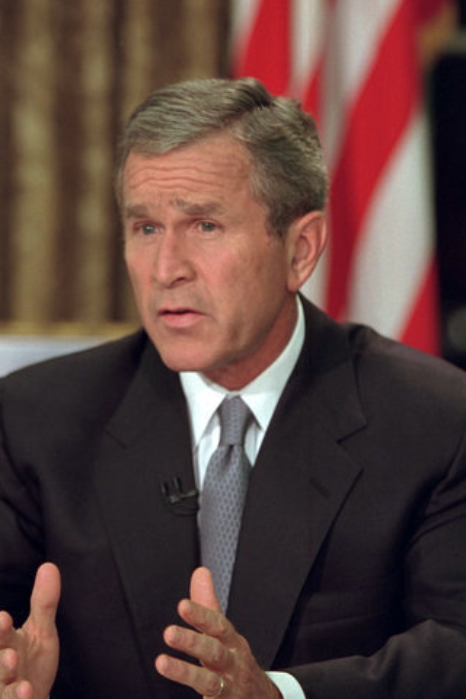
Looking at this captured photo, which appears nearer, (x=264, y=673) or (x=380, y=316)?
(x=264, y=673)

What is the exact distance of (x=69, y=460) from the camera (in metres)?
4.95

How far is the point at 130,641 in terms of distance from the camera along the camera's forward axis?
4.76 metres

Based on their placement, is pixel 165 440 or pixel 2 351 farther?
pixel 2 351

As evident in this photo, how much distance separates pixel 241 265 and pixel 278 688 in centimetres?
103

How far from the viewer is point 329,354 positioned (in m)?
5.13

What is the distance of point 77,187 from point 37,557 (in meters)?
4.18

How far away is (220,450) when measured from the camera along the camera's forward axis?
490 cm

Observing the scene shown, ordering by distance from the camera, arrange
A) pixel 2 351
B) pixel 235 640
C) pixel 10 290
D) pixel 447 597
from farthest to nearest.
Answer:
pixel 10 290
pixel 2 351
pixel 447 597
pixel 235 640

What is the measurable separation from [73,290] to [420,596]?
4651mm

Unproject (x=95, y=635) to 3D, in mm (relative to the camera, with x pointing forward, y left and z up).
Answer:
(4787, 211, -438)

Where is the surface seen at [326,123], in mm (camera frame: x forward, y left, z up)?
(8331, -251, 605)

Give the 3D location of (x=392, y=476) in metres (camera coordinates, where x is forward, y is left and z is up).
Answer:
(4.73, -0.24, -0.19)

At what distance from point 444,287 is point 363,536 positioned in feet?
16.5

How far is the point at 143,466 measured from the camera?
489 centimetres

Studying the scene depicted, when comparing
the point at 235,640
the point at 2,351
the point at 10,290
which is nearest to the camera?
the point at 235,640

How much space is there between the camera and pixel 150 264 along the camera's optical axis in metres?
4.77

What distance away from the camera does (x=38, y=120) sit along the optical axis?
352 inches

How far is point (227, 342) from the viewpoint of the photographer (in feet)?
15.8

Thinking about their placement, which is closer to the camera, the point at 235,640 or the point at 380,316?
the point at 235,640

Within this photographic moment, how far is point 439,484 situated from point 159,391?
582mm

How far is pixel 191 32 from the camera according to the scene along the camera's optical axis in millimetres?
8916

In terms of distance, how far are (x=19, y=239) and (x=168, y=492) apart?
4236 millimetres
